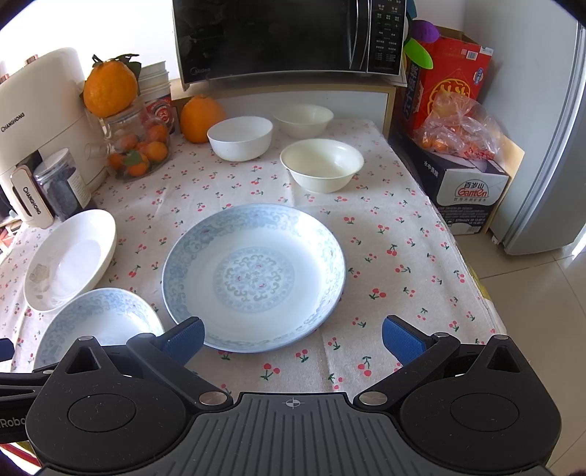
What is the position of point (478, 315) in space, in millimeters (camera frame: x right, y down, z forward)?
(196, 66, 238)

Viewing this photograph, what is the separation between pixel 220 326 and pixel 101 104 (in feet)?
1.24

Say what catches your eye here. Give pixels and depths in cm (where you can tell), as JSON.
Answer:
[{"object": "microwave", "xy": [289, 37], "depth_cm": 39.5}, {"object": "fridge", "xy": [549, 147]}, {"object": "white bowl", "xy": [240, 137]}]

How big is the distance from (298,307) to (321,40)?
48.5 centimetres

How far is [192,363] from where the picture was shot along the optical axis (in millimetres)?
215

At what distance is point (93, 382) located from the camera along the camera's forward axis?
0.05 metres

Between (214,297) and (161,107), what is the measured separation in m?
0.42

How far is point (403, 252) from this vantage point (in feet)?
0.97

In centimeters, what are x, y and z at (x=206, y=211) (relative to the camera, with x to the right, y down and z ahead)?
(-11.7, -5.6, 35.1)

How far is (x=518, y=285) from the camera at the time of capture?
615 mm

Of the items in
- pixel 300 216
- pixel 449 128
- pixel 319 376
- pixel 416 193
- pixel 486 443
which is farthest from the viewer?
pixel 449 128

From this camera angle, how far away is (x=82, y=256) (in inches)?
11.57

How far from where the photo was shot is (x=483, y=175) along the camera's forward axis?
0.57 m

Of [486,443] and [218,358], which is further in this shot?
[218,358]

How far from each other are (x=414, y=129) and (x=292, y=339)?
735mm

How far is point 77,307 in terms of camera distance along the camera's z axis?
21.9cm

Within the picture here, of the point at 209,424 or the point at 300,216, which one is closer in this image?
the point at 209,424

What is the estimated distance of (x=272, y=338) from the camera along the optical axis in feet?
0.73
